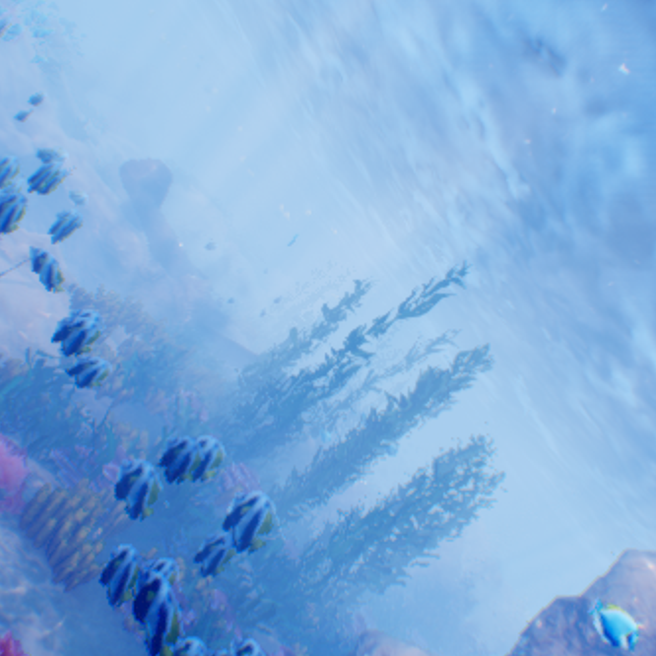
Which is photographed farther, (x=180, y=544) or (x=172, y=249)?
(x=172, y=249)

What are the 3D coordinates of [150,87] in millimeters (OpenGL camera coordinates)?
(-14436, 19768, -50476)

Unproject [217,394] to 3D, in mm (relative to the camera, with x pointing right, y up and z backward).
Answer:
(-3353, -1974, -19474)

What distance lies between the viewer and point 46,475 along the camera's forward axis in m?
10.8

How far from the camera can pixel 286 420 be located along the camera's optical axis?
15.4 meters

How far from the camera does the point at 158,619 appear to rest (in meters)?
5.08

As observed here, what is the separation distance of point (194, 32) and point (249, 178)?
74.5 feet

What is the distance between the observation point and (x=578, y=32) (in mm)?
12255

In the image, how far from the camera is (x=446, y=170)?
25451 millimetres

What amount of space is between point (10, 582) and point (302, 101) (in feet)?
133

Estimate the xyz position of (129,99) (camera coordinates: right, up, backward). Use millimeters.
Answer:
(-15339, 17801, -47857)

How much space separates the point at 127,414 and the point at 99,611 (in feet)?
19.5

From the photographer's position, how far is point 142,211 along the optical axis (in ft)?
83.9

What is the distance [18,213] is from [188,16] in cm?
7371

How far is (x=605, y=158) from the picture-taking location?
47.5ft

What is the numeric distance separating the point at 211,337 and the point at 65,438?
15856 millimetres

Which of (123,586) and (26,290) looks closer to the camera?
(123,586)

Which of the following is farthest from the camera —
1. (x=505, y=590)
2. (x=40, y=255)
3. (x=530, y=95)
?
(x=505, y=590)

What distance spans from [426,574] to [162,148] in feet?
166

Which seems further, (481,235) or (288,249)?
(288,249)

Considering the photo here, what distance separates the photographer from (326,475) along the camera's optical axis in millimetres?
15390

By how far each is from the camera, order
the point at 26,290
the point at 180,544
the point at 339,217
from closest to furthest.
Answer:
the point at 180,544 → the point at 26,290 → the point at 339,217

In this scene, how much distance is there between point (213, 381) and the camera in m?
20.4
